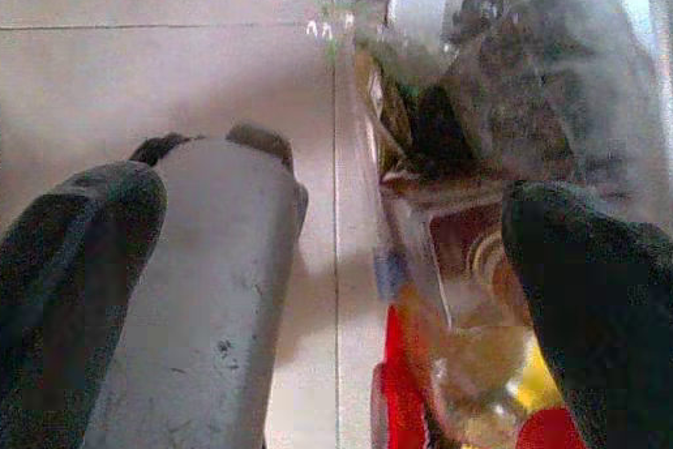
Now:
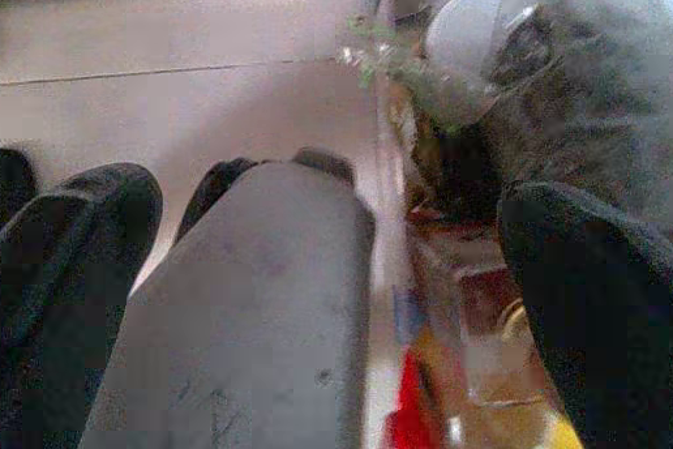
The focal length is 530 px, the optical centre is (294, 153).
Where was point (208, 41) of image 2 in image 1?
out of view
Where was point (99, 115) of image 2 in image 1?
[62, 68]
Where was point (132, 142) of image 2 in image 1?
[94, 97]
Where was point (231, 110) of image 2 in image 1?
[194, 69]
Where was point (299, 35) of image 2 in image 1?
out of view
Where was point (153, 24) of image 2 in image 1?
out of view
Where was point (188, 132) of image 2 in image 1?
[151, 89]
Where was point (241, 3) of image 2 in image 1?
out of view
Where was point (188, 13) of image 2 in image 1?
out of view
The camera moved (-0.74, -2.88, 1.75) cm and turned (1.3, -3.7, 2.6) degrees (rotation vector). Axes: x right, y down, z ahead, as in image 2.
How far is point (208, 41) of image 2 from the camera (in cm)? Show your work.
Same point in image 1: out of view, so can't triangulate
Estimated depth ~ 57.3 cm
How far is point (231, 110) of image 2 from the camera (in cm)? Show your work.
Same point in image 1: (194, 69)
Lens distortion: small
Corrected for the turn = (194, 69) rotated by (-1.3, 3.7, -2.6) degrees = (226, 86)
Shift in y = 86 - 110 = -24 px
Pixels from centre = 86 - 153 = -67 px
Depth = (focal length * move down - pixels from centre * move ahead) / shift = (530 * (-2.88) - (-67) * 1.75) / (-24) = (-1526.4 - (-117.25)) / (-24) = -1409.15 / (-24) = 58.7 cm
